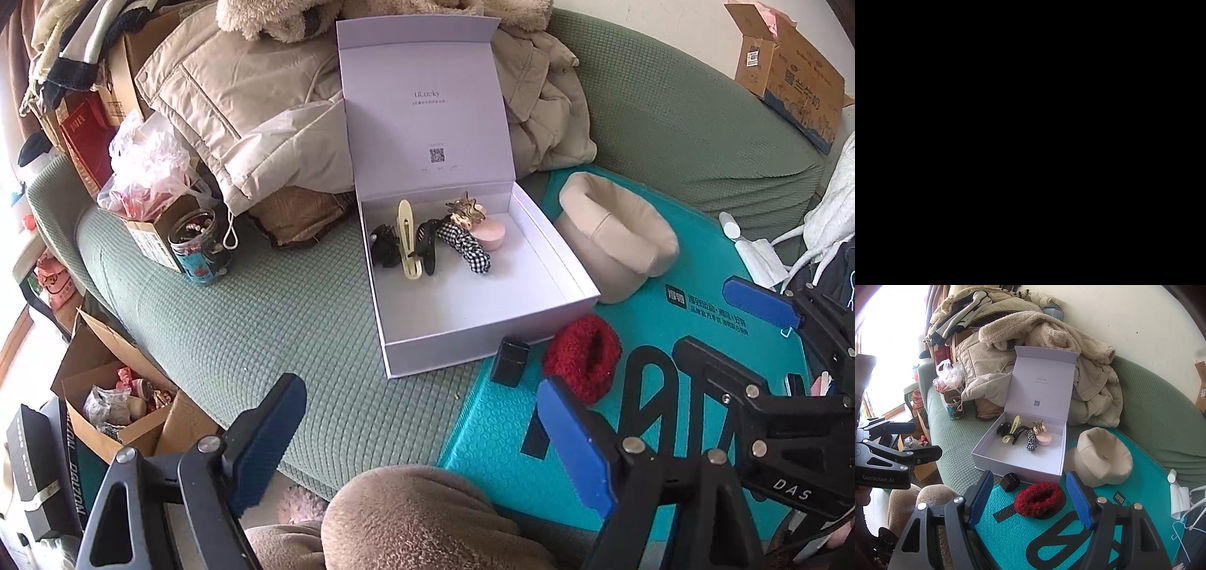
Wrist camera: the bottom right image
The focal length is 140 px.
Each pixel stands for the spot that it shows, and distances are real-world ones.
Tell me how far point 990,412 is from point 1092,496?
511 mm

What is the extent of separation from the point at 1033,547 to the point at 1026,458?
243 millimetres

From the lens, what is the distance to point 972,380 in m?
0.449

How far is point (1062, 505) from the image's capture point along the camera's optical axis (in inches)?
11.20

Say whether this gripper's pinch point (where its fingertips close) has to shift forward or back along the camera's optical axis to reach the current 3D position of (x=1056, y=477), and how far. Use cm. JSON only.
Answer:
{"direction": "forward", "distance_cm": 15.7}

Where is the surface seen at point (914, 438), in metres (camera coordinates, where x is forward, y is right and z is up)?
(0.674, -0.786, -0.017)

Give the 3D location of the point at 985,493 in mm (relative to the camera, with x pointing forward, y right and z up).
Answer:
(88, -32, -42)

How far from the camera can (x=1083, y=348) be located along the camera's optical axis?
1.621 ft

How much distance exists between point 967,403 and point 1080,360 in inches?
23.09

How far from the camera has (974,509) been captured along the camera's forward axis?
0.220 feet

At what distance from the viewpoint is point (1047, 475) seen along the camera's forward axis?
286mm

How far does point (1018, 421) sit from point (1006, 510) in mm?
290

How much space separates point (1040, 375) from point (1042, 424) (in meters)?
0.178

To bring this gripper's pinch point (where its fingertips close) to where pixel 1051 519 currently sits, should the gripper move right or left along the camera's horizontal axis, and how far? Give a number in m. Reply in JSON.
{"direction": "right", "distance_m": 0.049}

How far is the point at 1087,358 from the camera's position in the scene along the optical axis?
0.514 metres

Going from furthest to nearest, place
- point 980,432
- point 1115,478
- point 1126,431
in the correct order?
point 1126,431, point 980,432, point 1115,478

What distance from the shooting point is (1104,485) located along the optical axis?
12.83 inches

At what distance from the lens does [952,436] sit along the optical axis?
0.438 m

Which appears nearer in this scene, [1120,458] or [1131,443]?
[1120,458]

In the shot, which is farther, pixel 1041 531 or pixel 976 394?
pixel 976 394

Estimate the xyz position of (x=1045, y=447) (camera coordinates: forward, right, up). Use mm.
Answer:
(428, 51, -34)

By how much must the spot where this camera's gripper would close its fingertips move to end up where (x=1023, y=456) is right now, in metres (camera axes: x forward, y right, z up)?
(0.263, -0.018, -0.024)

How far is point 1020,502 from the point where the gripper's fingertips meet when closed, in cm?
14.6

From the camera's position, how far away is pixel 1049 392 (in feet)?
1.472

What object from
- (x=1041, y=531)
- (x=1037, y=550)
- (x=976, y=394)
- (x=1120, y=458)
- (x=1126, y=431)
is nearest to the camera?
(x=1037, y=550)

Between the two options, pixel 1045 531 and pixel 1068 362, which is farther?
pixel 1068 362

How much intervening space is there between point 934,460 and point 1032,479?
9.12 inches
